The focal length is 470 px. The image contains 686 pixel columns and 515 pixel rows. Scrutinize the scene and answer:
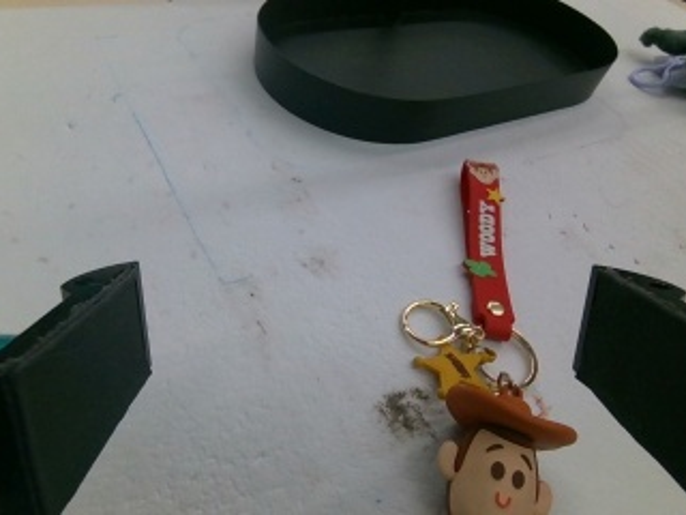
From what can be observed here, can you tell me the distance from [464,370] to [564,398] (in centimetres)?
4.5

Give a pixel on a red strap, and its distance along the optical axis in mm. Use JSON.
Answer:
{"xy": [485, 245], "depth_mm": 230}

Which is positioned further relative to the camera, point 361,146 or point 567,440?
point 361,146

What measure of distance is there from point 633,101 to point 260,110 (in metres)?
0.31

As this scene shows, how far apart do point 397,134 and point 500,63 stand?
164 mm

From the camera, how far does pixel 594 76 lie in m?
0.34

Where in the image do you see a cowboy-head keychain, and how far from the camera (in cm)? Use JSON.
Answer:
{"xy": [496, 451], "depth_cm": 14.8}

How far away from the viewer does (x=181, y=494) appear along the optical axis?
14.0 cm

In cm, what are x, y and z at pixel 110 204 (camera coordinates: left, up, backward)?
(10.6, 2.4, -20.6)

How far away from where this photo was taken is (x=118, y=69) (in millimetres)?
273

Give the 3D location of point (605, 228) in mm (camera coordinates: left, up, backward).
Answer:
(-148, 16, -271)

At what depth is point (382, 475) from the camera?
15.8cm

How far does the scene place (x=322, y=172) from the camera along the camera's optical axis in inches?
9.88

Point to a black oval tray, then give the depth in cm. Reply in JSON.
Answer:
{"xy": [341, 106], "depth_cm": 26.1}

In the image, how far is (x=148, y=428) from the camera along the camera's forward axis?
15.0cm

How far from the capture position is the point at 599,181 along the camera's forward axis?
0.30 meters

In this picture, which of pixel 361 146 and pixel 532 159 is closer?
pixel 361 146

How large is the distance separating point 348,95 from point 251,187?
7.6 centimetres

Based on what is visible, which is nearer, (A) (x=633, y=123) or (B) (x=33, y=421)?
(B) (x=33, y=421)

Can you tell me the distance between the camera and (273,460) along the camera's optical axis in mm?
153
